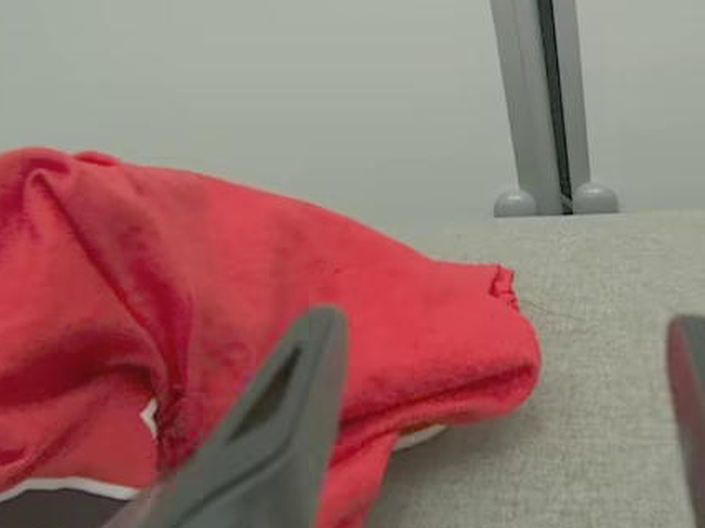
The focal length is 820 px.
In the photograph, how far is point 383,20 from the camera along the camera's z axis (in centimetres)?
65.0

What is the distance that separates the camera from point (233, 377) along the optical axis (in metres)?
0.190

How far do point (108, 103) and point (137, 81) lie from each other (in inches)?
1.63

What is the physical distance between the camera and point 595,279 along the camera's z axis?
12.76 inches

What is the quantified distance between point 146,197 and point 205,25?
55.8 centimetres

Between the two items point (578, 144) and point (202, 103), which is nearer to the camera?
point (578, 144)

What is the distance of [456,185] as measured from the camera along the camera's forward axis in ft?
2.305

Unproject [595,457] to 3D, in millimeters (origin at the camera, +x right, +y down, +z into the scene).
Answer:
(73, 58, 233)

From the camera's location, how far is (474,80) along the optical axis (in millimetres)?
648

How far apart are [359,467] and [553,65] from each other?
50.2 centimetres

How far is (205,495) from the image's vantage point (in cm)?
8.0

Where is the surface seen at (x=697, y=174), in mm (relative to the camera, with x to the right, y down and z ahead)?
(281, -76, 626)

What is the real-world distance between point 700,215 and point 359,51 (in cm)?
36.9

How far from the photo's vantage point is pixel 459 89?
2.155 ft

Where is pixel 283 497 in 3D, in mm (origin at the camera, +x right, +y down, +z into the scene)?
(-7, 24, 84)

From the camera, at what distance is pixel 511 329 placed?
0.779 ft

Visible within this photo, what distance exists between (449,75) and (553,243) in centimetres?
32.0

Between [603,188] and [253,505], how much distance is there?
0.625 meters

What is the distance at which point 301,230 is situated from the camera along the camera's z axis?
0.232 m
